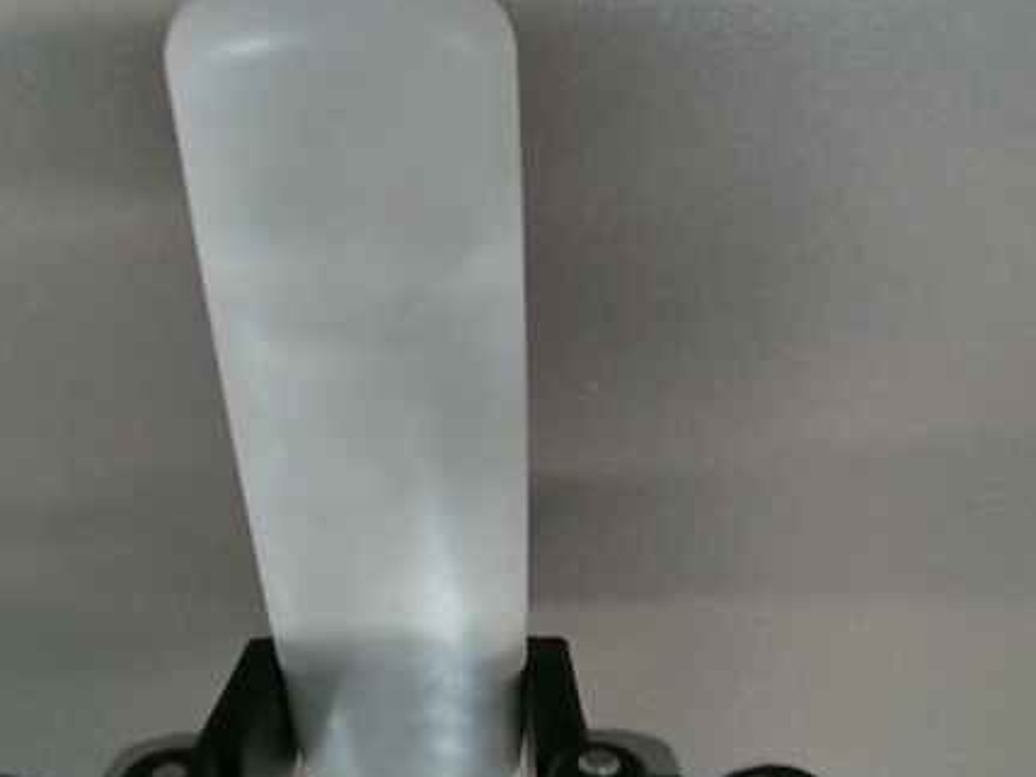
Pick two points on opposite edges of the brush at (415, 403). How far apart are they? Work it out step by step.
Physical span ≈ 4.4 cm
Edge pixels: (227, 412), (525, 398)
Span in the image = √((525 − 227)² + (412 − 398)²) = 298 px
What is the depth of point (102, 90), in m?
0.165
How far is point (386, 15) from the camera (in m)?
0.114
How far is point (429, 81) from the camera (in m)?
0.117
